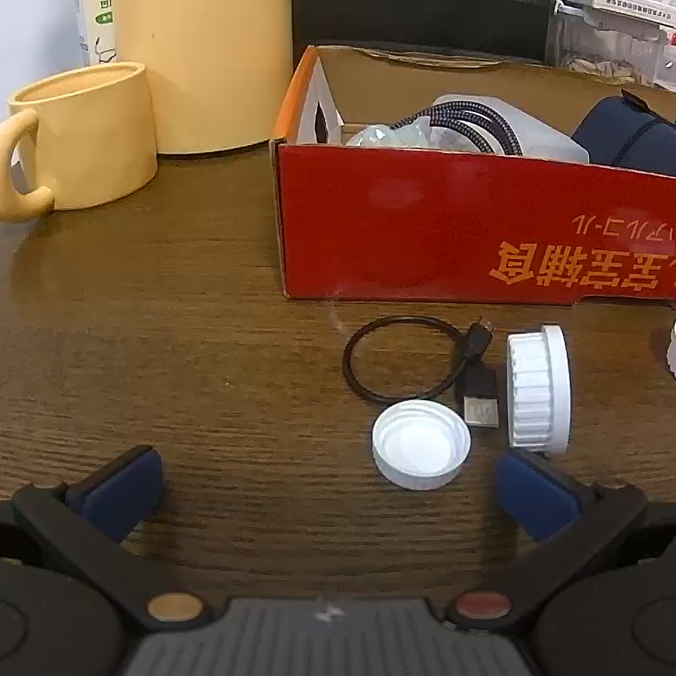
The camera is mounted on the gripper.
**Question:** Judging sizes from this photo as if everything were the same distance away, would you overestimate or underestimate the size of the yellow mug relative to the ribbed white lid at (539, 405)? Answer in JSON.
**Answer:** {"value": "underestimate"}

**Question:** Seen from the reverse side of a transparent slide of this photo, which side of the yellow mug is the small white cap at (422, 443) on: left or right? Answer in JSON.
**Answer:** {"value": "left"}

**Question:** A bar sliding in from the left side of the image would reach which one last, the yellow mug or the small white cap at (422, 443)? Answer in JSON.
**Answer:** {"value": "the small white cap"}

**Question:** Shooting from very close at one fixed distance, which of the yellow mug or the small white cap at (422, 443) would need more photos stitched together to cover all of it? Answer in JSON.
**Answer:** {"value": "the yellow mug"}

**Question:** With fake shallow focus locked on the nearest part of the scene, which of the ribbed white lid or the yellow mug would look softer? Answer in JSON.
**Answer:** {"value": "the yellow mug"}

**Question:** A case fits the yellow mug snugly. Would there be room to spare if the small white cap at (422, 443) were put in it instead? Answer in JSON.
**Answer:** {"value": "yes"}

